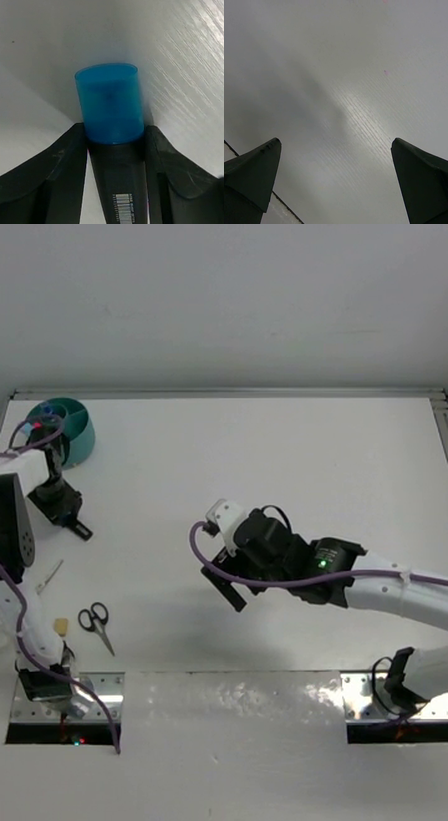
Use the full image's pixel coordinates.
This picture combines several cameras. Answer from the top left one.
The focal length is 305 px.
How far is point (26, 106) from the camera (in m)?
0.15
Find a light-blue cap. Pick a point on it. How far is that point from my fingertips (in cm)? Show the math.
Where the fingertips would meet: at (115, 130), depth ≈ 14.9 cm
Light-blue cap: at (108, 110), depth ≈ 12.4 cm
Forward = object depth - fingertip depth = 12.4 - 14.9 = -2.5 cm
Right of the fingertips ≈ -0.2 cm
Down from the fingertips ≈ -1.1 cm
Total distance = √(forward² + right² + down²) = √((-2.5)² + (-0.2)² + (-1.1)²) = 2.7 cm
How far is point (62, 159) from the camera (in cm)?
9.9
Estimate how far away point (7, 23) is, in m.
0.12
